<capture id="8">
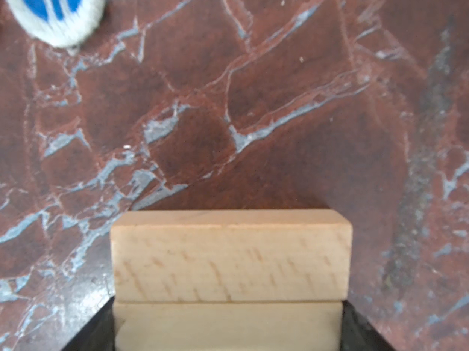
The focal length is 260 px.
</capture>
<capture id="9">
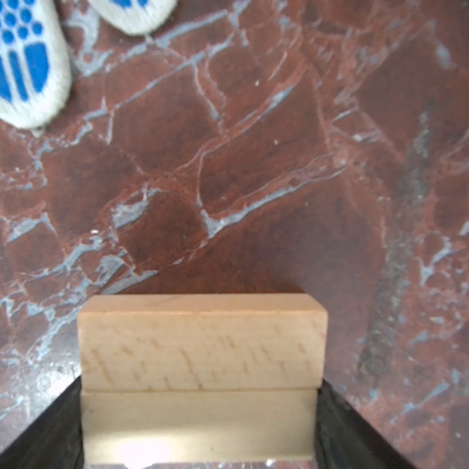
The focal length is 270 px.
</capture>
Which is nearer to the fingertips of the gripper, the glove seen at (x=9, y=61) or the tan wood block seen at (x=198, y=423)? The tan wood block.
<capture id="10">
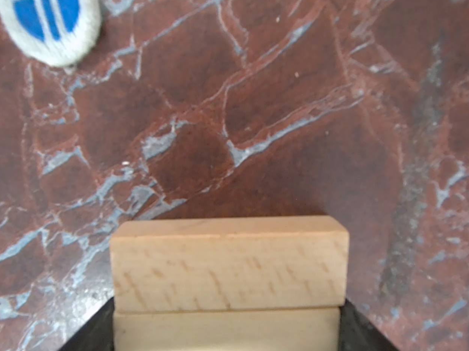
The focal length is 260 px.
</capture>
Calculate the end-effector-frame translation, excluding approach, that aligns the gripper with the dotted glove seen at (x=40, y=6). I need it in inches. 2.1 inches left / 3.6 inches up.
